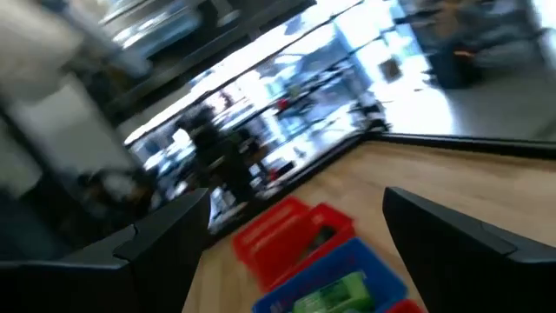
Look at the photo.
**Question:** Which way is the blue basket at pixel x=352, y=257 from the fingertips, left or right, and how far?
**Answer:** right: 8.1 centimeters

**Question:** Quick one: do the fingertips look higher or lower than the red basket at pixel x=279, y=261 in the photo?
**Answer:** higher

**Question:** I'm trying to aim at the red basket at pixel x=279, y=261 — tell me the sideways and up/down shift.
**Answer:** left: 0.7 centimeters, down: 26.4 centimeters

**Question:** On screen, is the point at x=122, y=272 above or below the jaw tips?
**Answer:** below

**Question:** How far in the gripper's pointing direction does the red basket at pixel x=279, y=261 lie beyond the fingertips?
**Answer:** 27.1 centimeters

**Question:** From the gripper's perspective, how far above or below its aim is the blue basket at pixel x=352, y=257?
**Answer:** down: 18.2 centimeters

